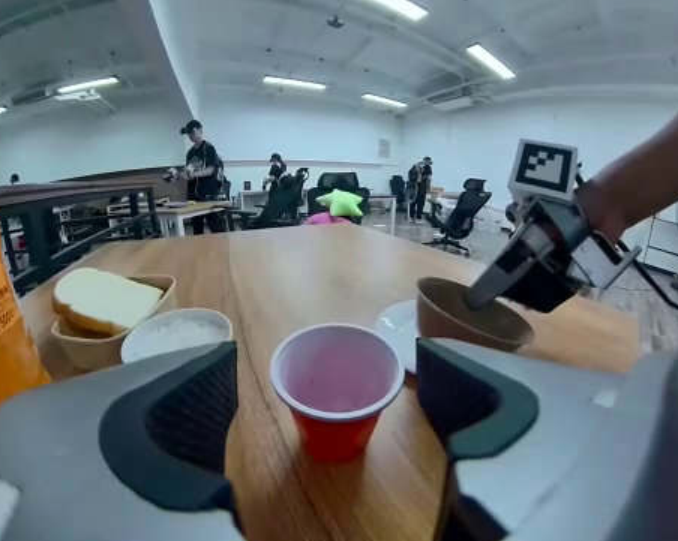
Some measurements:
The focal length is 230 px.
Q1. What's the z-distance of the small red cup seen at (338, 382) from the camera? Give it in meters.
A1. Approx. 0.167 meters

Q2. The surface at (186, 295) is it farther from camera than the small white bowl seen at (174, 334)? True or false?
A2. True

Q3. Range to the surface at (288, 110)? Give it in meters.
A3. Approx. 4.663 meters

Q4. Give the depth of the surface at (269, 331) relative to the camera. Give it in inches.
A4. Approx. 10.9 inches

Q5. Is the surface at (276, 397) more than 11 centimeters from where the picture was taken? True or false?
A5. True

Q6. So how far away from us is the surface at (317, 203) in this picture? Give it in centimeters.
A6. Approx. 179.2 centimeters

